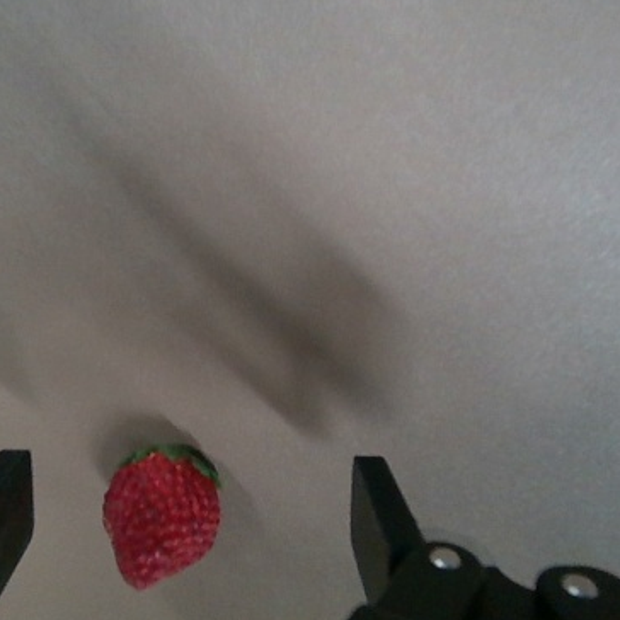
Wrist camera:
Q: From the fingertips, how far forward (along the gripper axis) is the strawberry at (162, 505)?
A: 1.0 cm
